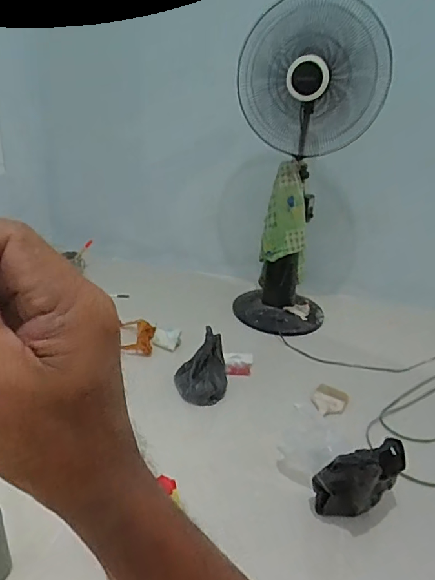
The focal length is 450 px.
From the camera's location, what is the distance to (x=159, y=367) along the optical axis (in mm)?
1556

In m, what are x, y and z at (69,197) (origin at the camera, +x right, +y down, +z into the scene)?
(-0.716, -0.445, 2.147)

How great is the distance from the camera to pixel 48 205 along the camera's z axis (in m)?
2.135

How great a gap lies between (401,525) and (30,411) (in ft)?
3.775

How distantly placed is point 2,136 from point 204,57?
3.089 feet

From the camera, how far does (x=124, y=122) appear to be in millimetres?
2035

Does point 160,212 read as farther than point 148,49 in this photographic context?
Yes

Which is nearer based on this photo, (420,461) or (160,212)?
(420,461)

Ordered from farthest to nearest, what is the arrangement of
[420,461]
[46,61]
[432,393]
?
[46,61]
[432,393]
[420,461]

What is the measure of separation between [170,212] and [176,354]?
0.834 metres

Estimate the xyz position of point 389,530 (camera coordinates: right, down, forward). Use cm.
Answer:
(40.6, 56.8, 106.6)

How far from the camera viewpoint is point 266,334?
6.025ft

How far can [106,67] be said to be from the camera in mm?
1913

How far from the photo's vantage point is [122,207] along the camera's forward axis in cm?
219.1

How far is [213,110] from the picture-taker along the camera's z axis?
6.255 ft

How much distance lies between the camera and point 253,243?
2.043m

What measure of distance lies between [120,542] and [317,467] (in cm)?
101.4

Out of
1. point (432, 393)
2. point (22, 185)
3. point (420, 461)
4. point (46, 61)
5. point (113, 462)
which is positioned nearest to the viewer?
point (113, 462)

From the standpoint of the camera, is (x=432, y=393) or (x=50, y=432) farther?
(x=432, y=393)

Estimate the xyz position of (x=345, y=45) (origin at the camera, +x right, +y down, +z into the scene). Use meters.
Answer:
(0.399, -0.760, 1.394)

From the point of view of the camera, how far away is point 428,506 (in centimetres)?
120.0

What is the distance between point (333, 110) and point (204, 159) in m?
0.635

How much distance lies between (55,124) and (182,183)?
0.622 meters
